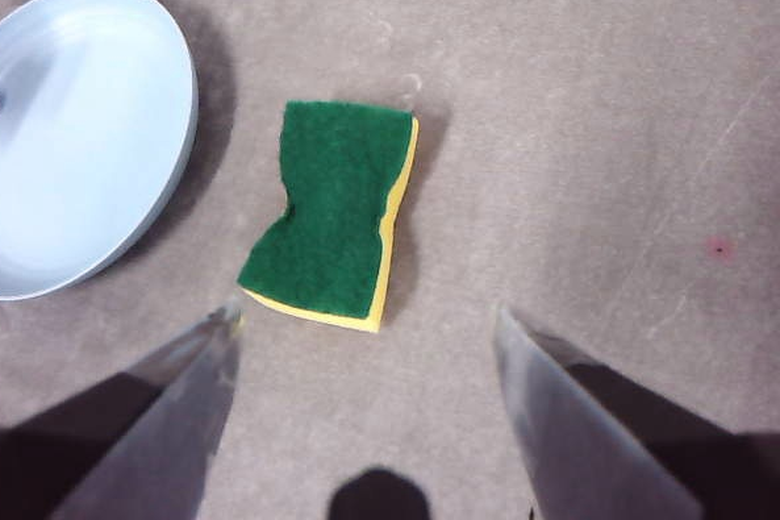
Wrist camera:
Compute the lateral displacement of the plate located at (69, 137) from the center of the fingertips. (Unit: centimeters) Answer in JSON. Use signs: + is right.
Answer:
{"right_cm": -18.8}
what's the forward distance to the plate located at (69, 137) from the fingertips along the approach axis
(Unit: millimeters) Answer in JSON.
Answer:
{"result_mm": 248}
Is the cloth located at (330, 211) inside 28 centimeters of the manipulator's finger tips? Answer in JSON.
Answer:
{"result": true}
